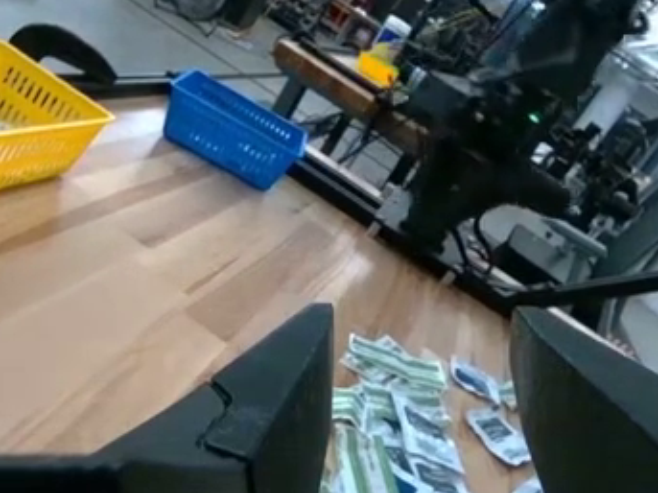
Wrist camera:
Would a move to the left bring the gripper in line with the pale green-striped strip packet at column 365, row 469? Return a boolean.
True

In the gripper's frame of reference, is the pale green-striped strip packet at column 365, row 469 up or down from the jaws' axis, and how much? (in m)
It's 0.20 meters down.

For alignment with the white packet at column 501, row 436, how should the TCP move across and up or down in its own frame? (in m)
You'd move 0.10 meters to the right and 0.27 meters down.

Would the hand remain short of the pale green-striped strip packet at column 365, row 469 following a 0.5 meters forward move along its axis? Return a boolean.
False

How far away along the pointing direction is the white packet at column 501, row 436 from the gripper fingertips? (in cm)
Looks like 32 centimeters.

